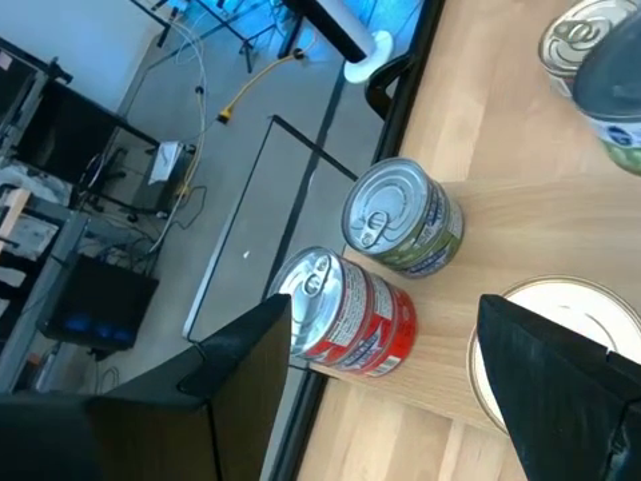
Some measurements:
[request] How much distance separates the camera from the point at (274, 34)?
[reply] approximately 299.9cm
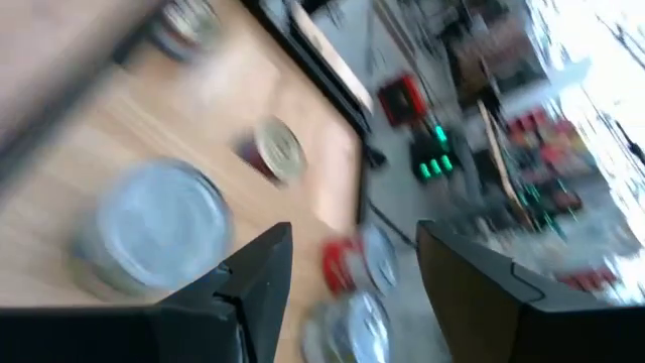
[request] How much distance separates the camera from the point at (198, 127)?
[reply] approximately 32.6cm
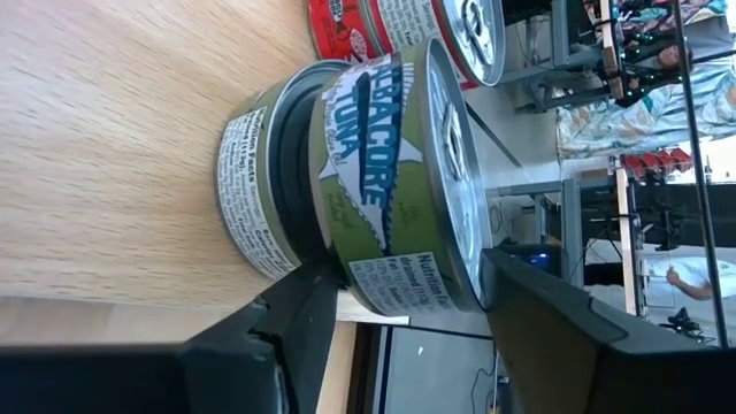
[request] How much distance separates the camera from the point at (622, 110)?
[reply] approximately 377.9cm
